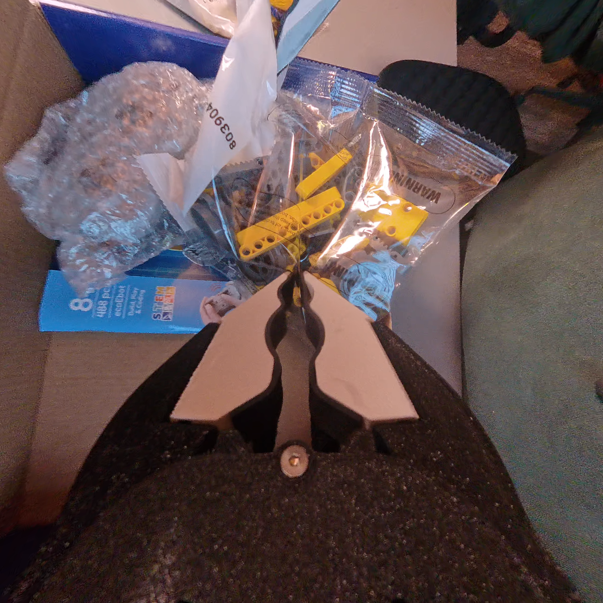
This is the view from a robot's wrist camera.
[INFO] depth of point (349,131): 15.6 cm.
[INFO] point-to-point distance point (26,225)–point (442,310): 30.8 cm.
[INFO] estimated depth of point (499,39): 78.8 cm.
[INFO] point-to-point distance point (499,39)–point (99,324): 128.0 cm.
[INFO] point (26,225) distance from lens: 14.3 cm.
